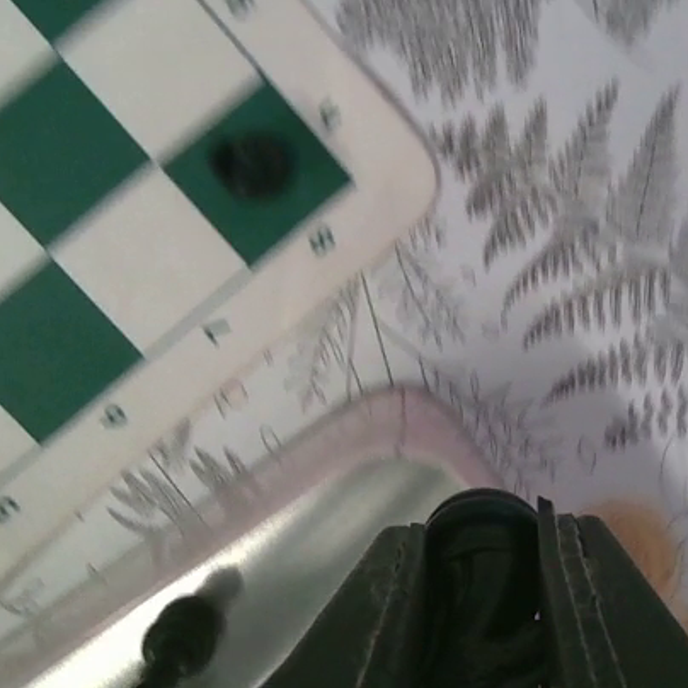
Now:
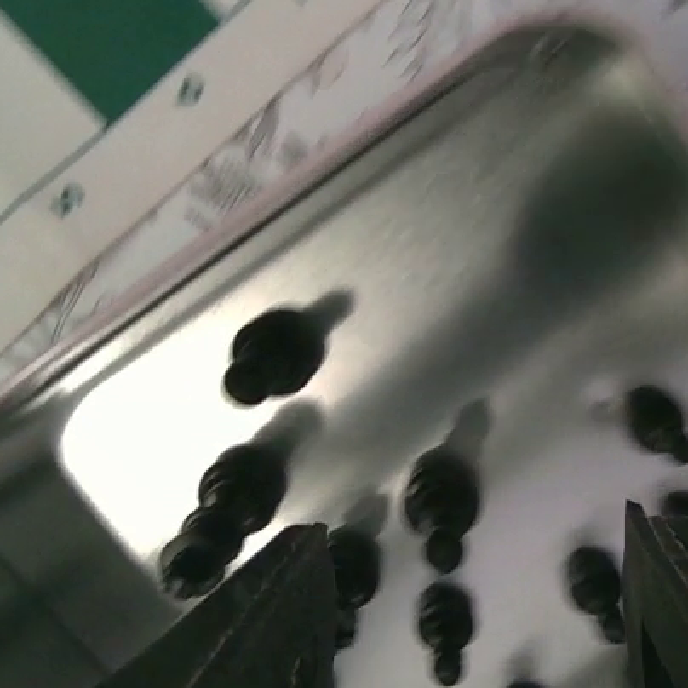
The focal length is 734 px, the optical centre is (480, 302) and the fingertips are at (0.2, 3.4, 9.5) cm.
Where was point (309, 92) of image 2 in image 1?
[216, 414]
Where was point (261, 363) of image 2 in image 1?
[167, 662]
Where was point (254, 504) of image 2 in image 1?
out of view
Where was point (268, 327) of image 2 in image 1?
[178, 619]
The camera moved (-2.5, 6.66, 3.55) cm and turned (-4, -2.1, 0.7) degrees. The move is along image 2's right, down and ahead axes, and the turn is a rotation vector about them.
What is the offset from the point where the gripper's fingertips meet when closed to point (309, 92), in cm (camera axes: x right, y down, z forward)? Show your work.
Same point in image 1: (216, 414)
Lens distortion: small
With the camera's turn undone = (216, 414) rotated by (4, 2.1, -0.7) degrees = (249, 364)
Shift in y = 364 - 92 = 272 px
Pixels from centre = 364 - 302 = 62 px
Depth = (focal length · move down - pixels from centre · move ahead) / shift = (734 · 6.66 - 62 · 3.55) / 272 = (4888.44 - 220.1) / 272 = 4668.34 / 272 = 17.2 cm
Right of the camera = (x - centre x) · depth / focal length = (309 - 480) · 17.2 / 734 = -4.0 cm
Down from the camera = (y - centre y) · depth / focal length = (92 - 302) · 17.2 / 734 = -4.9 cm
Offset = (right, down, depth) - fingertips = (-4.0, -4.9, 17.2) - (0.2, 3.4, 9.5) = (-4.2, -8.3, 7.7) cm
Between the fingers? no
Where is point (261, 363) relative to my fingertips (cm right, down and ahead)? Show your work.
Same point in image 1: (167, 662)
Lens distortion: small
With the camera's turn undone = (167, 662) rotated by (4, 2.1, -0.7) degrees = (211, 599)
Shift in y = 599 - 363 = 236 px
Pixels from centre = 599 - 302 = 297 px
Depth = (focal length · move down - pixels from centre · move ahead) / shift = (734 · 6.66 - 297 · 3.55) / 236 = (4888.44 - 1054.35) / 236 = 3834.09 / 236 = 16.2 cm
Right of the camera = (x - centre x) · depth / focal length = (261 - 480) · 16.2 / 734 = -4.8 cm
Down from the camera = (y - centre y) · depth / focal length = (363 - 302) · 16.2 / 734 = 1.3 cm
Offset = (right, down, depth) - fingertips = (-4.8, 1.3, 16.2) - (0.2, 3.4, 9.5) = (-5.0, -2.1, 6.7) cm
Between the fingers? no
